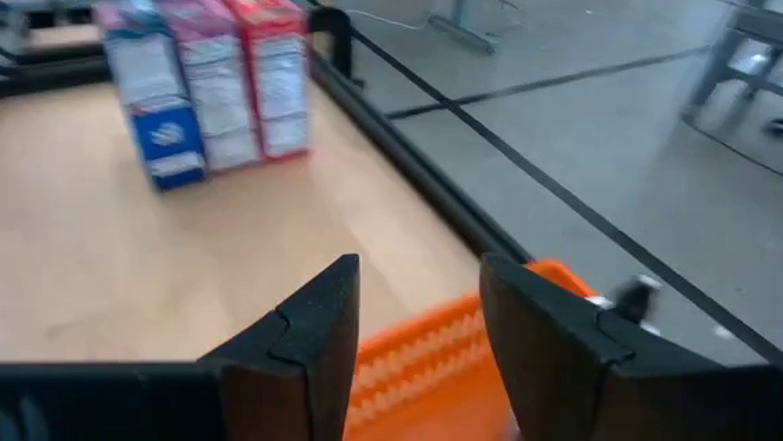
left/right distance from the fingertips to the orange tray located at [463, 346]
In centimeters, please.
Answer:
It's 3.3cm right.
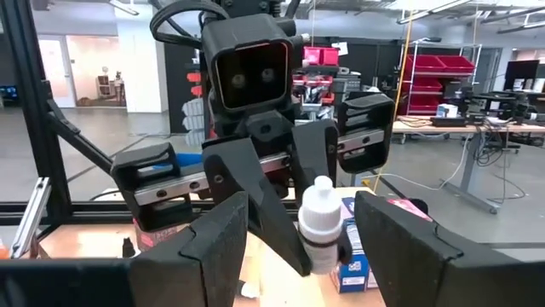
left/right distance from the fingertips to the white cap located at [319, 198]
In centimeters, please.
Answer:
It's 0.6cm right.
